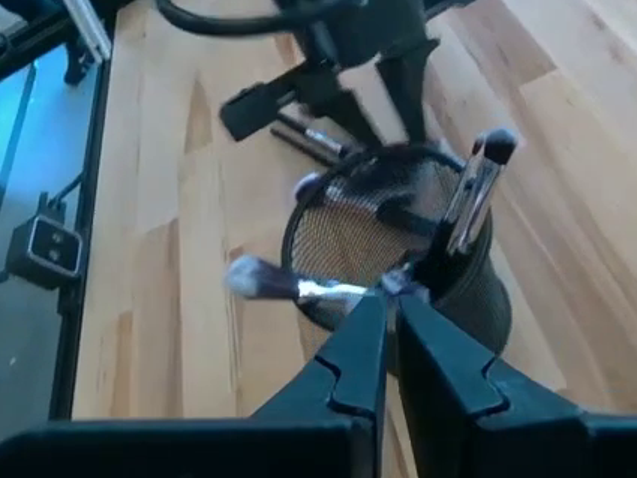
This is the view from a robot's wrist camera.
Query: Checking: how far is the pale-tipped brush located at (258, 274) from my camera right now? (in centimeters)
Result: 18.0 cm.
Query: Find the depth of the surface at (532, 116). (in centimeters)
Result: 30.8 cm.
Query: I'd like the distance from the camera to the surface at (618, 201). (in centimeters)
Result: 25.7 cm.
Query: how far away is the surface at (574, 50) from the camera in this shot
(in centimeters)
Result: 31.8 cm.
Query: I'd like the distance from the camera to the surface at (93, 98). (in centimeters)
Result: 58.0 cm.
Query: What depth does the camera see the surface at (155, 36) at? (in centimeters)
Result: 59.2 cm.
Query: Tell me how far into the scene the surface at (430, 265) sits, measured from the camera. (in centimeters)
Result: 18.6 cm.
